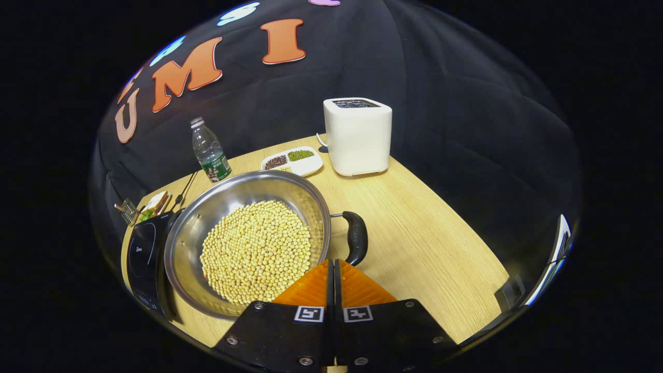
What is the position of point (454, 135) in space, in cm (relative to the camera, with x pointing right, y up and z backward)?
(50.4, 25.8, -51.2)

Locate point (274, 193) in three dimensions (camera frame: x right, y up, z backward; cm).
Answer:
(-9.9, -0.6, -27.3)

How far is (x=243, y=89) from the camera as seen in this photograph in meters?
0.438

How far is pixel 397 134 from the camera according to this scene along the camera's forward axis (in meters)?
0.712

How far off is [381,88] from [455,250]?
0.709 metres

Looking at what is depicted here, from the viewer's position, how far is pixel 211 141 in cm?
26.1

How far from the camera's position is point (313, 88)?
527 millimetres

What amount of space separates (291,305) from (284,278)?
125 mm

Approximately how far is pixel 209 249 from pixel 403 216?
0.330 m

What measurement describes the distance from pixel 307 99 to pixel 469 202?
2.776 ft

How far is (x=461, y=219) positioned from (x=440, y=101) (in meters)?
0.590

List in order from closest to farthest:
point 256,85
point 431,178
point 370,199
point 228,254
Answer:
point 228,254
point 370,199
point 256,85
point 431,178

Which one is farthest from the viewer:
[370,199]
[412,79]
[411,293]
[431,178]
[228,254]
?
[431,178]

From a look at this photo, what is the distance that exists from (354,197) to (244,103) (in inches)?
22.11

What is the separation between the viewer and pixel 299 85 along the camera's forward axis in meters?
0.505

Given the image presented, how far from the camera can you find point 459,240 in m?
0.194

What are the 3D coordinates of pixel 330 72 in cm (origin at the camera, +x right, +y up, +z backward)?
(-0.9, 52.6, -49.3)

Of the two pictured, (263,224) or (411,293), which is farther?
(263,224)

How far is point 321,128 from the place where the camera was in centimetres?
63.9

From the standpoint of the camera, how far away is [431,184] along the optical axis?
725 millimetres

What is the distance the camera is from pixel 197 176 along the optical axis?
0.457 meters

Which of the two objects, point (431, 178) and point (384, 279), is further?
point (431, 178)

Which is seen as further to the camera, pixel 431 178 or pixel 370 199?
pixel 431 178
